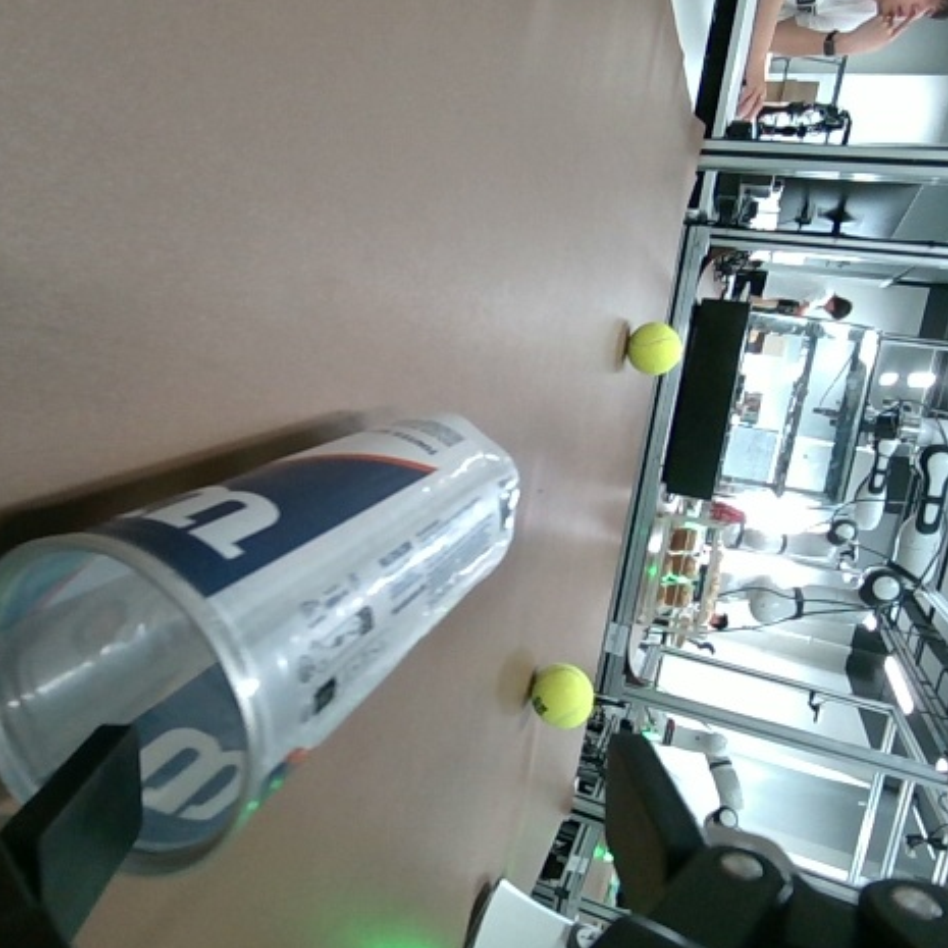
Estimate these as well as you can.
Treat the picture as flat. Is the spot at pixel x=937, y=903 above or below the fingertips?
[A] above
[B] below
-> B
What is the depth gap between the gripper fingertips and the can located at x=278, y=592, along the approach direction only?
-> 0.9 cm
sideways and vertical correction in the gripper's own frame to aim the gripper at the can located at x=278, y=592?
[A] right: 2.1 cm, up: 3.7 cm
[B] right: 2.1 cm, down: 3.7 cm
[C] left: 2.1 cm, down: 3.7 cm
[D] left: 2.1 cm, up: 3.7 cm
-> D
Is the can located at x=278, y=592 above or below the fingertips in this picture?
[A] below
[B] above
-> B
